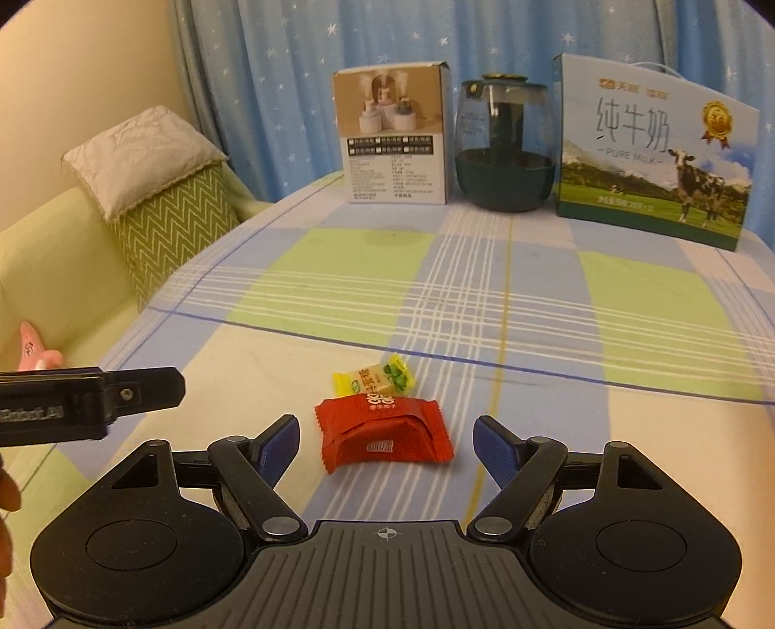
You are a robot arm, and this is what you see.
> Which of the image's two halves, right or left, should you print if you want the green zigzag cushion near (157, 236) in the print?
left
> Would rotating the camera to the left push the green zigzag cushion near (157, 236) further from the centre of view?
no
